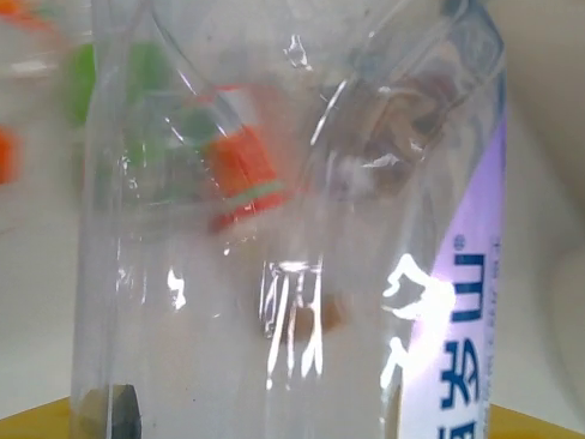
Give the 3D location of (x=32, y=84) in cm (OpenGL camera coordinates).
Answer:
(-14.7, 7.7, -25.9)

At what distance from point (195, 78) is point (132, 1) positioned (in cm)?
5.1

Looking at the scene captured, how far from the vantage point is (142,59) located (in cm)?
20.4

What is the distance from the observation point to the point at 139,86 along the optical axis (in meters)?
0.201

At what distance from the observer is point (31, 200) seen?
0.757 feet

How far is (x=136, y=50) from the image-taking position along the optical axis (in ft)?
0.672

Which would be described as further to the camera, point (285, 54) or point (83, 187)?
point (83, 187)

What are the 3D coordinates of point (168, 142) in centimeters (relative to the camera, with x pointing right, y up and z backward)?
(-5.3, 3.3, -19.7)

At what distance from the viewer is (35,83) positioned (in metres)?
0.260

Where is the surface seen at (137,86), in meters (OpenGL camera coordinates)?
(-0.067, 0.057, -0.201)

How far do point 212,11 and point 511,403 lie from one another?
0.356 m

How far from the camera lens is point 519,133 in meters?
0.631

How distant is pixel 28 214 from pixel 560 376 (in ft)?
1.465

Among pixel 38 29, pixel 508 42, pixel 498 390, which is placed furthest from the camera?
pixel 508 42

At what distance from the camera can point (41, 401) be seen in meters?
0.194

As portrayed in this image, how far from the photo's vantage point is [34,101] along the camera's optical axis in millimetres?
255

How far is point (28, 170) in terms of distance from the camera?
236 mm

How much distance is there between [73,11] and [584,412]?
515 mm

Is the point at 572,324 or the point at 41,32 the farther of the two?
the point at 572,324

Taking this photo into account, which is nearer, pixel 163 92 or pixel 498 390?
pixel 163 92

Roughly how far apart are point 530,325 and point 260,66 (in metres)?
0.368

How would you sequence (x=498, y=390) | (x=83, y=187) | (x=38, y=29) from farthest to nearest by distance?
(x=498, y=390) > (x=83, y=187) > (x=38, y=29)

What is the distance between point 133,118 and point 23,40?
0.075 meters
